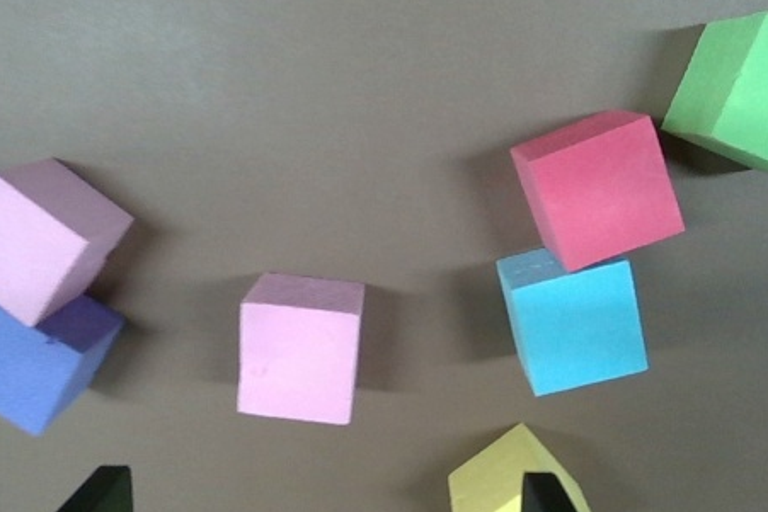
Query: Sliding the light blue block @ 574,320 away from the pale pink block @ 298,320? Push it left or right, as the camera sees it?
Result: right
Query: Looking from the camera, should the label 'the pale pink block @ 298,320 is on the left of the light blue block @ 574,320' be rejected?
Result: no
